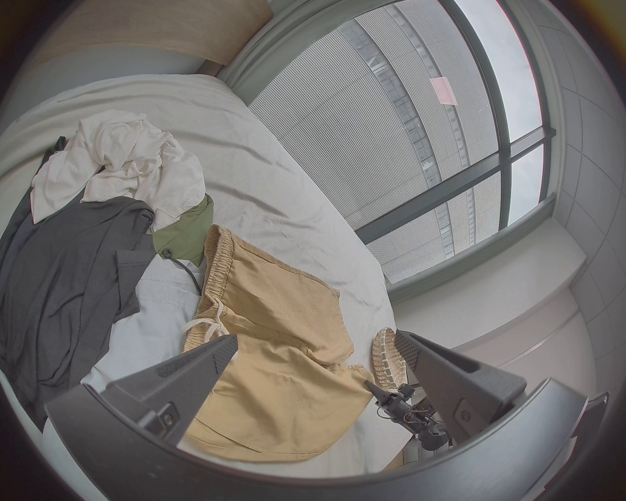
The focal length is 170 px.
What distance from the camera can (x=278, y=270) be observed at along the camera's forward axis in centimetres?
41.1

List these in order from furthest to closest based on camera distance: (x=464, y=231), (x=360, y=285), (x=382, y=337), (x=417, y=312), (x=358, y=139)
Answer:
(x=417, y=312) → (x=464, y=231) → (x=358, y=139) → (x=360, y=285) → (x=382, y=337)

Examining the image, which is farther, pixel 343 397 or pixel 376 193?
pixel 376 193

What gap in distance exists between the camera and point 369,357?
0.581 m

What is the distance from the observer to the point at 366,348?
0.599 metres

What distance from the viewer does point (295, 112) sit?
0.891 metres

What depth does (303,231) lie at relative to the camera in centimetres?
60.7

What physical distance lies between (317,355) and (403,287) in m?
1.769

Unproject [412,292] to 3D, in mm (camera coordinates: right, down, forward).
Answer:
(1191, 496, 1829)

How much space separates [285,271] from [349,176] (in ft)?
3.421

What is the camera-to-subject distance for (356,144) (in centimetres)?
104.0

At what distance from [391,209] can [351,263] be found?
0.806 meters

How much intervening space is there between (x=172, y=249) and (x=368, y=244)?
5.132ft

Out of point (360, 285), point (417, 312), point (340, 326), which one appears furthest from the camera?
point (417, 312)

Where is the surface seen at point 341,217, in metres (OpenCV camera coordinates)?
(0.203, -0.241, 1.207)

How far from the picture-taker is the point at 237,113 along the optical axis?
23.83 inches

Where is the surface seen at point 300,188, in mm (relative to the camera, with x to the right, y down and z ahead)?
(-65, -309, 806)

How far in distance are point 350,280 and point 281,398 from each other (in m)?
0.599

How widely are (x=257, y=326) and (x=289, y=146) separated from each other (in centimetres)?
114.5

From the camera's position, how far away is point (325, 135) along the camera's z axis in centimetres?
100.3

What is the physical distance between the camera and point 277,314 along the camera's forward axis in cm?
28.4

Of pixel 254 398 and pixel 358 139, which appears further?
pixel 358 139

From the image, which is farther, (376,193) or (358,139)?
(376,193)
